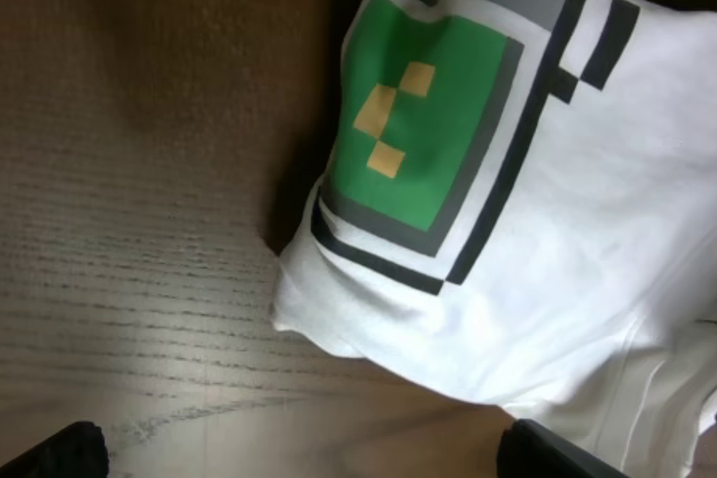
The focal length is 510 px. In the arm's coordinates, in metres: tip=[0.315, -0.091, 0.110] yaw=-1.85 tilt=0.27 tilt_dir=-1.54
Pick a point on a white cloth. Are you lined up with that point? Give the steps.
White cloth: pixel (653, 202)
Spot straight below the gripper: (226, 243)
Offset right in the image ≈ 0.134 m
Offset up in the image ≈ 0.027 m
Image right, in the arm's axes = (cos(yaw), sin(yaw)) = (cos(-1.85), sin(-1.85)) = (-0.276, -0.961)
Image up, in the arm's axes = (-sin(yaw), cos(yaw)) = (0.961, -0.276)
Move = offset right × image right + offset up × image up = 0.134 × (-0.276, -0.961) + 0.027 × (0.961, -0.276) = (-0.011, -0.136) m
Target = tip + move = (0.315, -0.091) + (-0.011, -0.136) = (0.304, -0.227) m
Distance to move = √((-0.011)² + (-0.136)²) = 0.136 m
Lined up (within 0.02 m)? 0.136 ≥ 0.02, so no
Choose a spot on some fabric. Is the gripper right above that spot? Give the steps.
Fabric: pixel (556, 191)
Spot straight below the gripper: (226, 243)
Offset right in the image ≈ 0.096 m
Offset up in the image ≈ 0.032 m
Image right, in the arm's axes = (cos(yaw), sin(yaw)) = (cos(-1.85), sin(-1.85)) = (-0.276, -0.961)
Image up, in the arm's axes = (-sin(yaw), cos(yaw)) = (0.961, -0.276)
Move = offset right × image right + offset up × image up = 0.096 × (-0.276, -0.961) + 0.032 × (0.961, -0.276) = (0.004, -0.101) m
Target = tip + move = (0.315, -0.091) + (0.004, -0.101) = (0.319, -0.192) m
Distance to move = √(0.004² + (-0.101)²) = 0.101 m
Lined up (within 0.02 m)? 0.101 ≥ 0.02, so no
